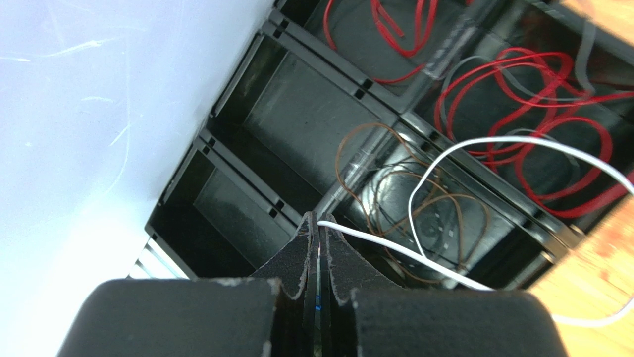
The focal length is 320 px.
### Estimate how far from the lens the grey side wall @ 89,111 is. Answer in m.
Roughly 0.240 metres from the viewpoint.

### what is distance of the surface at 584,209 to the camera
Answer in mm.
244 millimetres, roughly.

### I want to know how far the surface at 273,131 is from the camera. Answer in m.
Its depth is about 0.360 metres.

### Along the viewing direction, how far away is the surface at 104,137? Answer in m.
Approximately 0.266 metres.

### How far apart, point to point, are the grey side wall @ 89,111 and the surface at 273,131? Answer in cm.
Roughly 17.0 centimetres in a straight line.

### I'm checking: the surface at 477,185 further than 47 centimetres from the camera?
No

